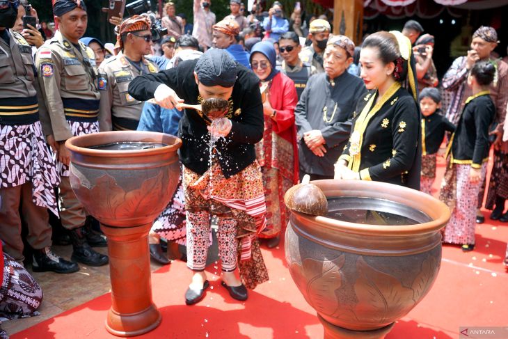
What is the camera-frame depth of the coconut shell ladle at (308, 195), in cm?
147.4
